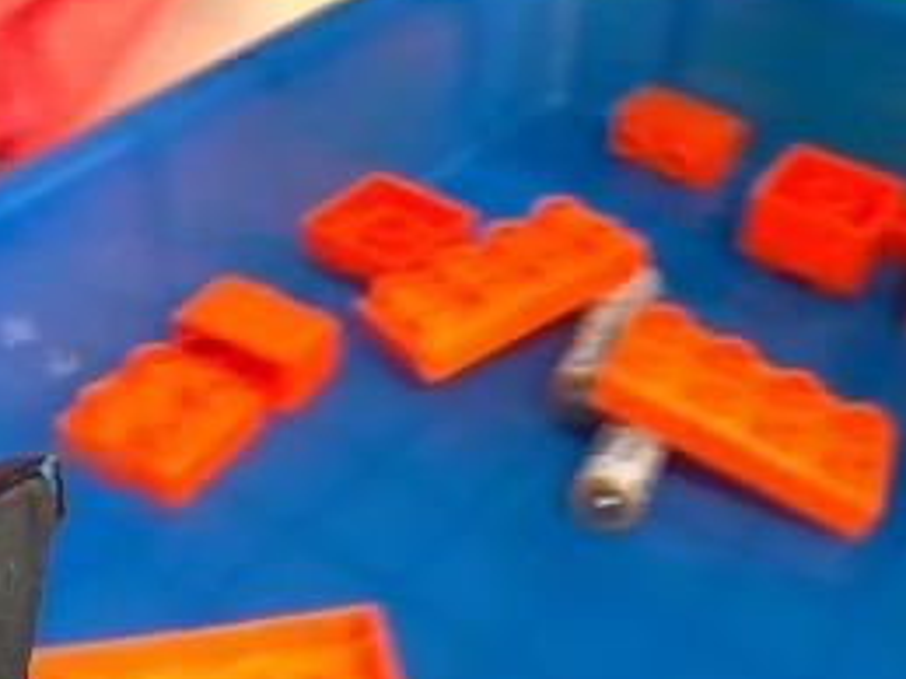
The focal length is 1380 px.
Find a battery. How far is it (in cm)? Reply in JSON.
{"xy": [620, 474], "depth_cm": 26.9}
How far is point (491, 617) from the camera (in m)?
0.255
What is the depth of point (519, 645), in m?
0.252
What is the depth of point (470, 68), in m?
0.366
